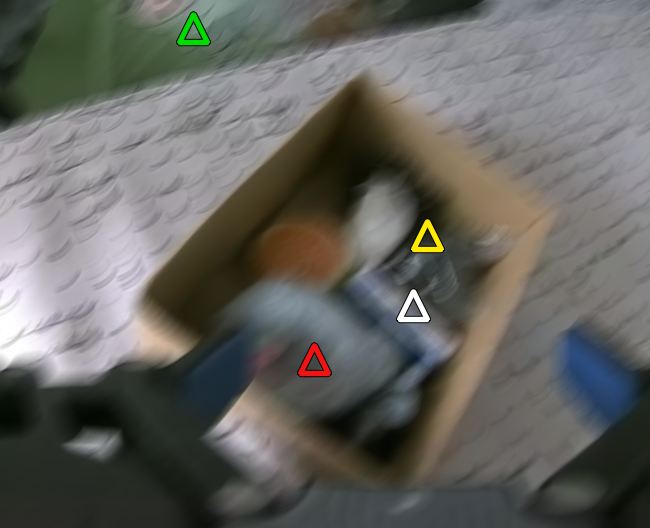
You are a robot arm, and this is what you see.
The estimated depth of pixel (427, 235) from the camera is 35.0 cm.
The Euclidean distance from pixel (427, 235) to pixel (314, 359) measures 12.0 cm.
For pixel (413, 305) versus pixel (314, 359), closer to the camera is pixel (314, 359).
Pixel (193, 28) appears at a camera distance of 97.7 cm.
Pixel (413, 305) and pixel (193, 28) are 85.5 cm apart.
